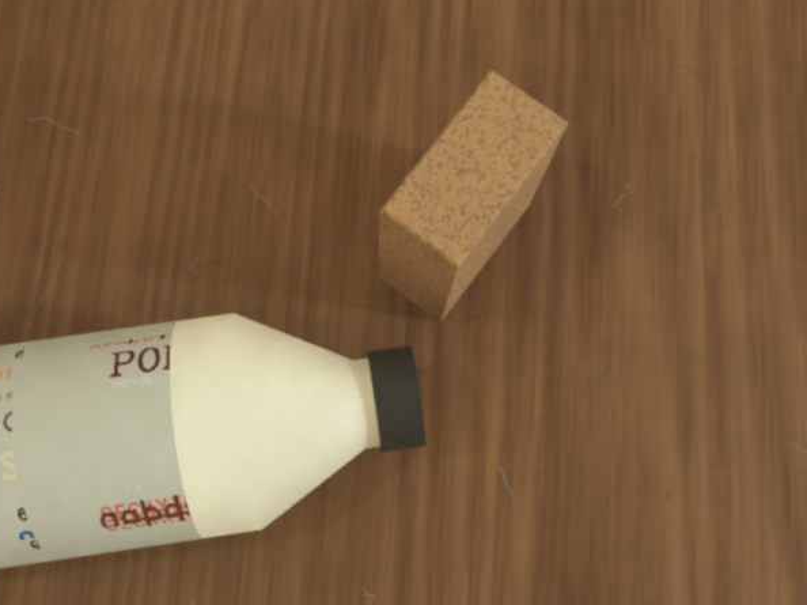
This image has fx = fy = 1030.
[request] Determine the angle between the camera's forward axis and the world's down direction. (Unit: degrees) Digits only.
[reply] 12
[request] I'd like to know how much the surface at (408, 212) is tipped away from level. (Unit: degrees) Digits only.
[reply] 0
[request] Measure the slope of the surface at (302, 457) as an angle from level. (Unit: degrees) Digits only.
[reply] 48
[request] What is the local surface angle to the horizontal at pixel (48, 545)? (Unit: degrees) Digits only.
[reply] 63
